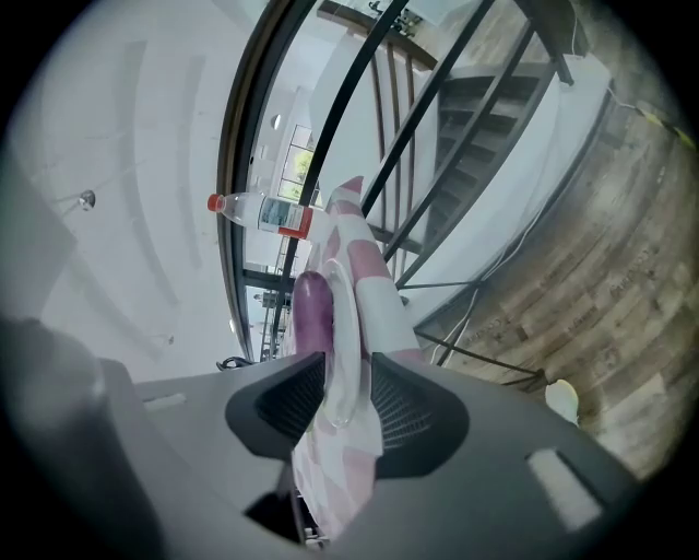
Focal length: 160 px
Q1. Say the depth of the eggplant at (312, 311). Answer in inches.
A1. 6.9 in

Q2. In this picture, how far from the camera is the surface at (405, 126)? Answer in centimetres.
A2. 33.9 cm

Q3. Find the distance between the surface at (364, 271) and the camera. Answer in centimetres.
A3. 18.0 cm

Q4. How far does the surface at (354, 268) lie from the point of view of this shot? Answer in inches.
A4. 7.4 in

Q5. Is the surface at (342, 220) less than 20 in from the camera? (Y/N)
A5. Y

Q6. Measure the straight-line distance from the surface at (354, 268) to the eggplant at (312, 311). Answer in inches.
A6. 2.6 in

